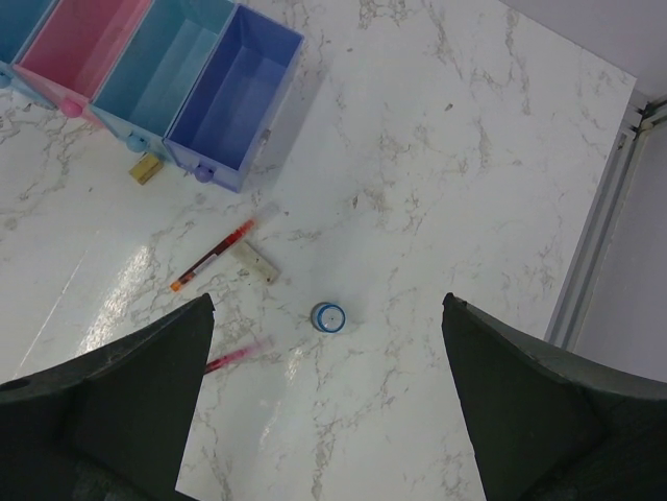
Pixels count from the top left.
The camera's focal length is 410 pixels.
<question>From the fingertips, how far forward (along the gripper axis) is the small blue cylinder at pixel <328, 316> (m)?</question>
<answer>0.13</answer>
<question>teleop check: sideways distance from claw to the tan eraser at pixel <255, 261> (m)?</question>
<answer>0.08 to the left</answer>
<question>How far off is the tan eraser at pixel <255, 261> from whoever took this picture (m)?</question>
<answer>0.44</answer>
